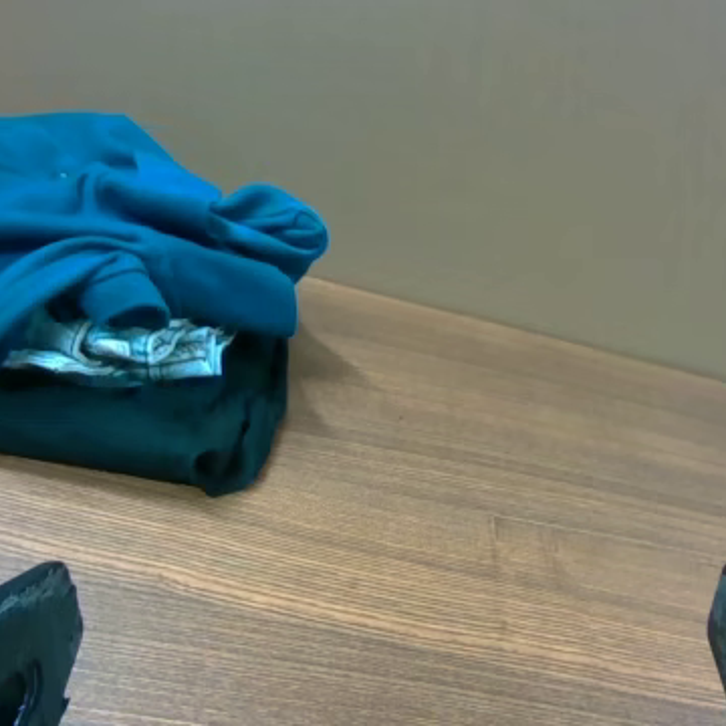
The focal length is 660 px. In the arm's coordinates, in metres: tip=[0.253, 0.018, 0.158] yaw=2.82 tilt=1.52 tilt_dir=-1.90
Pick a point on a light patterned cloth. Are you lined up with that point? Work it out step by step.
Light patterned cloth: pixel (138, 347)
Where the gripper would land if it went straight down: below the picture
Offset right in the picture: about -0.109 m
Offset up in the picture: about 0.225 m
Picture right, in the arm's axes = (cos(yaw), sin(yaw)) = (cos(2.82), sin(2.82)) = (-0.949, 0.316)
Picture up, in the arm's axes = (-sin(yaw), cos(yaw)) = (-0.316, -0.949)
Move = offset right * picture right + offset up * picture up = -0.109 * (-0.949, 0.316) + 0.225 * (-0.316, -0.949) = (0.032, -0.248) m
Target = tip + move = (0.253, 0.018) + (0.032, -0.248) = (0.285, -0.230) m
Length of the move = sqrt(0.032^2 + (-0.248)^2) = 0.250 m
Lined up (within 0.02 m)? 0.250 >= 0.02, so no
